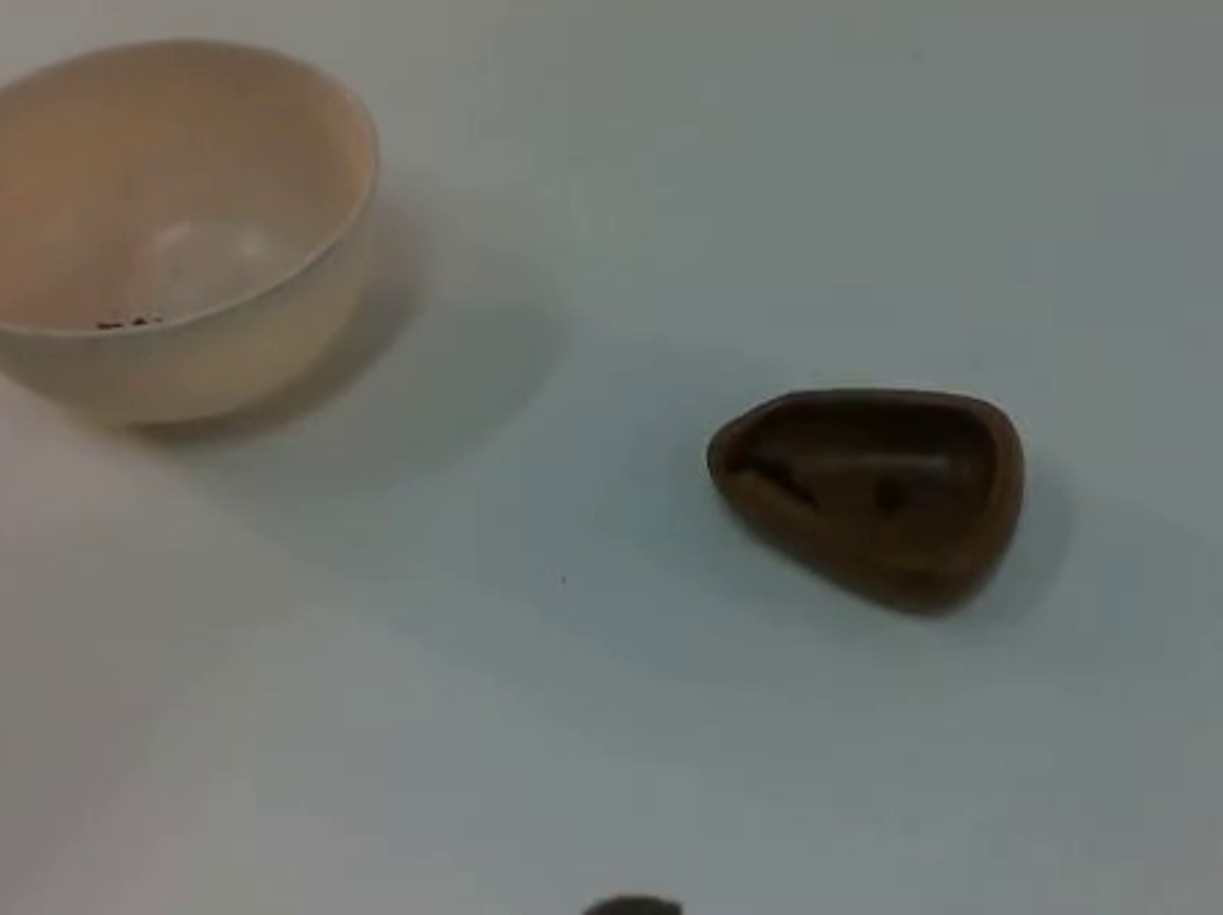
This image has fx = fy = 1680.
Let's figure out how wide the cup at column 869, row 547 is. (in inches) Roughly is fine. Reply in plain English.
Measured across, the cup at column 869, row 547 comes to 3 in.
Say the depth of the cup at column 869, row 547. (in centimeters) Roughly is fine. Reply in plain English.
The estimated depth of the cup at column 869, row 547 from the camera is 48 cm.
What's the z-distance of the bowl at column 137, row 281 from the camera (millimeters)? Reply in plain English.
The bowl at column 137, row 281 appears at a camera distance of 590 mm.
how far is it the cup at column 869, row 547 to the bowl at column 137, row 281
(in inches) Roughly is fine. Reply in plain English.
The distance of the cup at column 869, row 547 from the bowl at column 137, row 281 is about 11 in.
